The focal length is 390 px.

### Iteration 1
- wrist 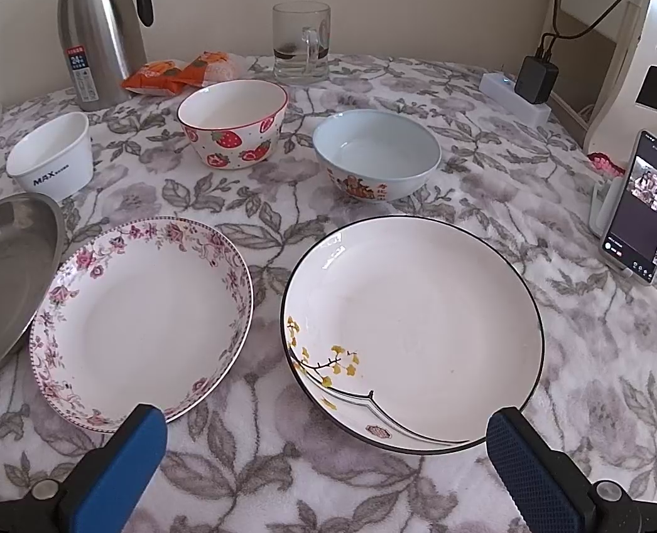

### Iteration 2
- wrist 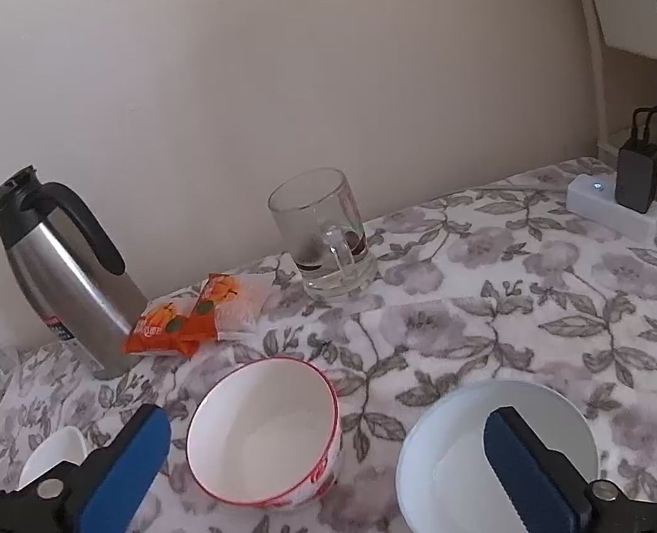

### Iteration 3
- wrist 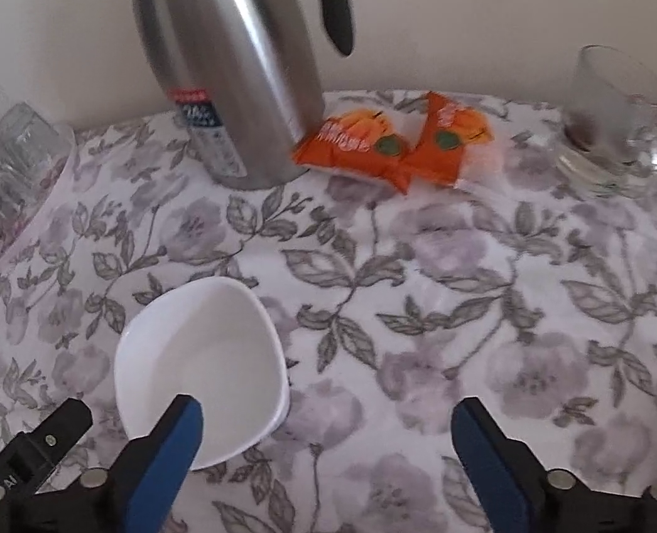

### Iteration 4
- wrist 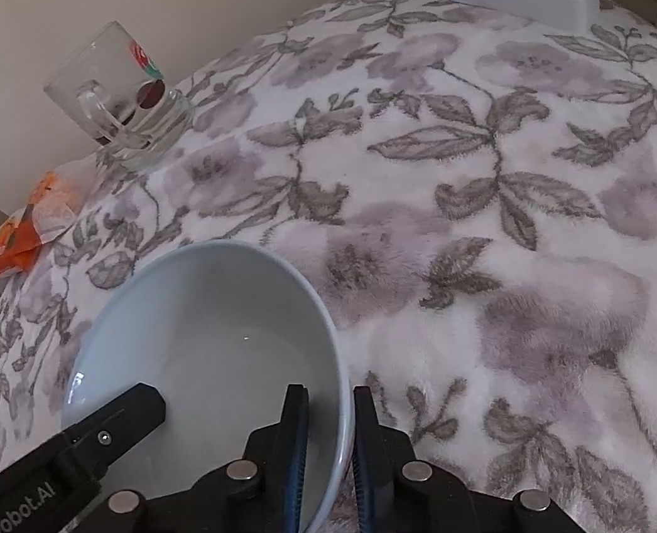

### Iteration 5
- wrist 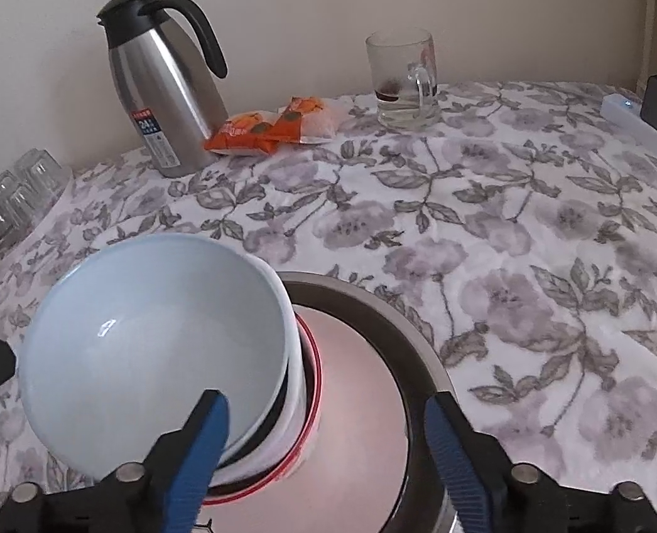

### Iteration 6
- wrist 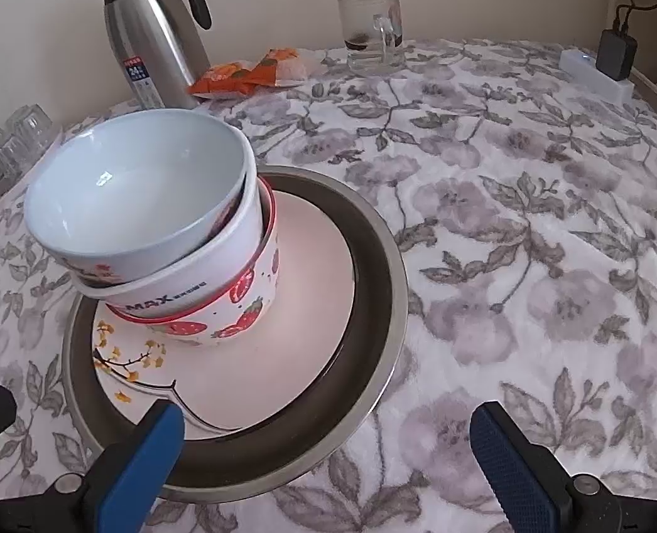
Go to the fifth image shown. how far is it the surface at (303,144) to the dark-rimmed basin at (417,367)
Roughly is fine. 35cm.
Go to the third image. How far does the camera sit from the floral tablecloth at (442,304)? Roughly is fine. 26cm.
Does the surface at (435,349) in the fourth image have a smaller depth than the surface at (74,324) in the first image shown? Yes.
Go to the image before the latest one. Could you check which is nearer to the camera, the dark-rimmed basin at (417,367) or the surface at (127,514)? The surface at (127,514).
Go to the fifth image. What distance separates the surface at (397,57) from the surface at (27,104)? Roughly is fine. 71cm.
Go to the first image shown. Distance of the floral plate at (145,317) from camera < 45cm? Yes.
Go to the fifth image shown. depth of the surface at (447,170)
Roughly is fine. 39cm.
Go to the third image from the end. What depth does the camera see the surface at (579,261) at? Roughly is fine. 12cm.
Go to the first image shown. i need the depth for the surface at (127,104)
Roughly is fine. 50cm.
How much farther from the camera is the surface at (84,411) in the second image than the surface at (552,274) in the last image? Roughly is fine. 13cm.
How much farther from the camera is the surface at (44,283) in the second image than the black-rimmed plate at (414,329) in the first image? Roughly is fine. 8cm.
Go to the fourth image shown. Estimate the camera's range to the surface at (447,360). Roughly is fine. 13cm.
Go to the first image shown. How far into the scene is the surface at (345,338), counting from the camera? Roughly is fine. 27cm.
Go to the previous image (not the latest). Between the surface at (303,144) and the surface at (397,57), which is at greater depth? The surface at (303,144).
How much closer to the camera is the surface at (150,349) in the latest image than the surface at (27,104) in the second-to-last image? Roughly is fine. 31cm.
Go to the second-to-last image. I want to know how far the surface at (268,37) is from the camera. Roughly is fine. 51cm.
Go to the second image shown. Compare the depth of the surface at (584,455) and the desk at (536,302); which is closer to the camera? The surface at (584,455).
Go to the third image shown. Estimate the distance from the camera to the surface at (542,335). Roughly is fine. 24cm.
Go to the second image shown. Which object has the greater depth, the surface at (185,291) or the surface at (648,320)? The surface at (185,291).
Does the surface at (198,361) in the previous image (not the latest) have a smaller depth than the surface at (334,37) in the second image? Yes.
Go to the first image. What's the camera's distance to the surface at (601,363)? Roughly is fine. 26cm.
